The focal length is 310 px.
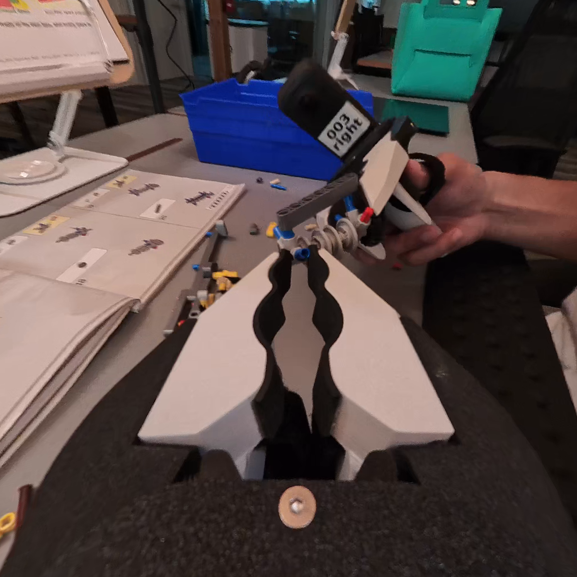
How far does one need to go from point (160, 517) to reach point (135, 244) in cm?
34.2

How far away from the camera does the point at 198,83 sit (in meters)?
4.674

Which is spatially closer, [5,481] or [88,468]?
[88,468]

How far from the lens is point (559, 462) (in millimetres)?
168

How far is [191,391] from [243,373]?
0.013m

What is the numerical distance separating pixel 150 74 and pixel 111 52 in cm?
34.7

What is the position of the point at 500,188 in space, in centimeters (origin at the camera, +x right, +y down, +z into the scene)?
(18.8, -8.9, 26.7)

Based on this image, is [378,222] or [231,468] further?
[378,222]

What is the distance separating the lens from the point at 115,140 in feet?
2.061

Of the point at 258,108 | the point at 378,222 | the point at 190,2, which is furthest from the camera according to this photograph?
the point at 190,2

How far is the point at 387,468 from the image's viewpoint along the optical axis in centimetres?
5.7

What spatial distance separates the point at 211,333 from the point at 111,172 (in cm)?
52.7

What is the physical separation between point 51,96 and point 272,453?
14.210 feet

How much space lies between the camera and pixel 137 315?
276 mm

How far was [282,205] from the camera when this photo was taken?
0.442m

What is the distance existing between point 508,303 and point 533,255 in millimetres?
226

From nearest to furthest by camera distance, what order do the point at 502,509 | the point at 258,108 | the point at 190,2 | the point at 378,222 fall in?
the point at 502,509 → the point at 378,222 → the point at 258,108 → the point at 190,2

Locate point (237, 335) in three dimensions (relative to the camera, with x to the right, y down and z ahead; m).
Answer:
(-0.014, 0.014, 0.090)

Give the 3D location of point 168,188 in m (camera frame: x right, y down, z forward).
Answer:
(-0.172, -0.146, 0.463)

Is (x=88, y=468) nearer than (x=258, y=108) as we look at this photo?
Yes

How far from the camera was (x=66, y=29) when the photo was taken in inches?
16.00

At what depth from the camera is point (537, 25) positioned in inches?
40.16

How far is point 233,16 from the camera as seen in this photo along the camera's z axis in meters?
4.921
